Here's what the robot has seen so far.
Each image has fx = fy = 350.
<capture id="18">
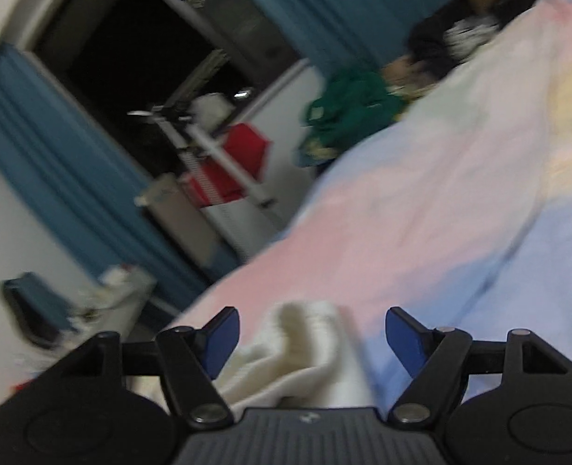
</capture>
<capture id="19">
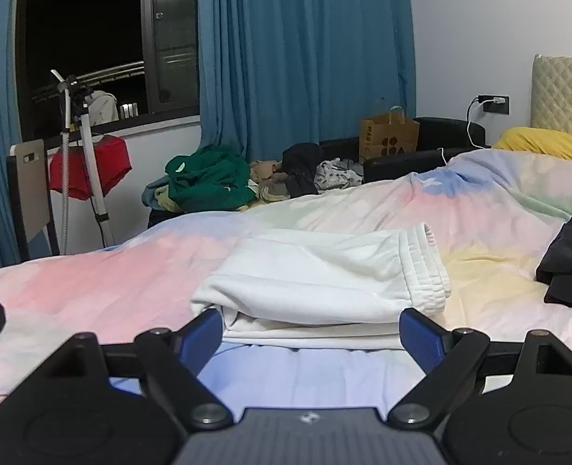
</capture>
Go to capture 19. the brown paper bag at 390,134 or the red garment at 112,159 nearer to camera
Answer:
The red garment
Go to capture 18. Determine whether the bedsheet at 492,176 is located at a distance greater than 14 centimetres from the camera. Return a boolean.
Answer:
True
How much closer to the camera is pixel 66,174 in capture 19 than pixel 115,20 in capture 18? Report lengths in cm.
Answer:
45 centimetres
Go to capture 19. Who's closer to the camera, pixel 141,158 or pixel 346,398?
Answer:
Pixel 346,398
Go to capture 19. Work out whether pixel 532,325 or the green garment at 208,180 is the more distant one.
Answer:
The green garment at 208,180
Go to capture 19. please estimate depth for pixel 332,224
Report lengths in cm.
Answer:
Approx. 66 centimetres
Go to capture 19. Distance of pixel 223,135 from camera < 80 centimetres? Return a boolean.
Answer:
False
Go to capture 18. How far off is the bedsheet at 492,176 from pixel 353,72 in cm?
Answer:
Approx. 120 centimetres
